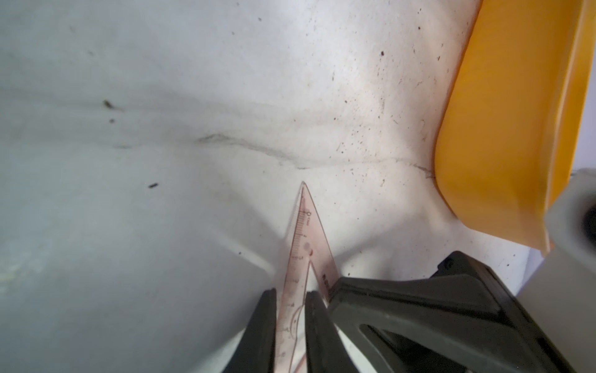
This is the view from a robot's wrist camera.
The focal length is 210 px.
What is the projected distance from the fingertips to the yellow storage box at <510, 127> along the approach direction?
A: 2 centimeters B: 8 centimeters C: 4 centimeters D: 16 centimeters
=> B: 8 centimeters
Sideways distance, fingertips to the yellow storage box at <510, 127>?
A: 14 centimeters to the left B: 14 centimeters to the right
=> B: 14 centimeters to the right
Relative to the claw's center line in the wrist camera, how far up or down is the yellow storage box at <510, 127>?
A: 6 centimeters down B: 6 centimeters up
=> B: 6 centimeters up
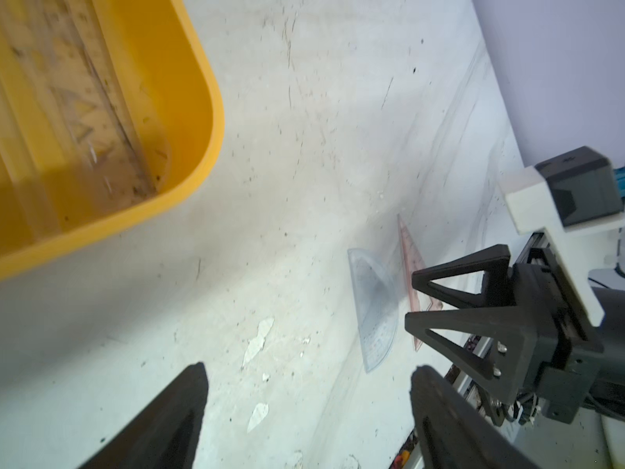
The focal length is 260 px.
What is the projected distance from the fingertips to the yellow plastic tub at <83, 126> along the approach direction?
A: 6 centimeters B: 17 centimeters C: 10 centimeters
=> C: 10 centimeters
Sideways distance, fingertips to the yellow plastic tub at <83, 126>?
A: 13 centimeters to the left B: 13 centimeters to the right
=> A: 13 centimeters to the left
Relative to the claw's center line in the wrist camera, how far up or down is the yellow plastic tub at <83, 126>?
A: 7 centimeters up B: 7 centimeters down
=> A: 7 centimeters up
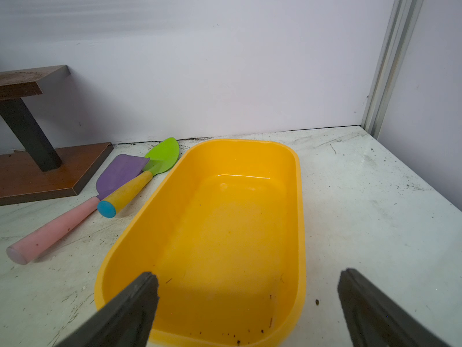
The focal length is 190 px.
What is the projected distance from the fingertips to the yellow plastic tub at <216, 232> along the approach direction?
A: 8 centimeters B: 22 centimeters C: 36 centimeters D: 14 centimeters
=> D: 14 centimeters
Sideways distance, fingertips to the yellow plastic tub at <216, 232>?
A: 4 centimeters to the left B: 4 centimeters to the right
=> A: 4 centimeters to the left
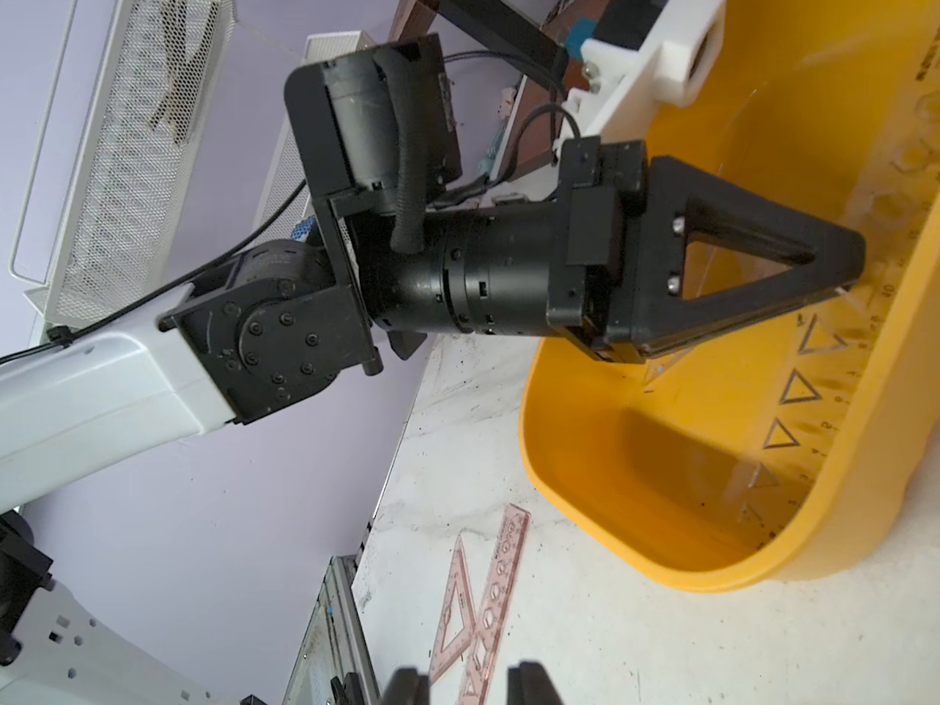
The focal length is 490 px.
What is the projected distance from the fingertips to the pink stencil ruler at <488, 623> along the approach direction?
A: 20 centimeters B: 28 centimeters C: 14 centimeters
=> A: 20 centimeters
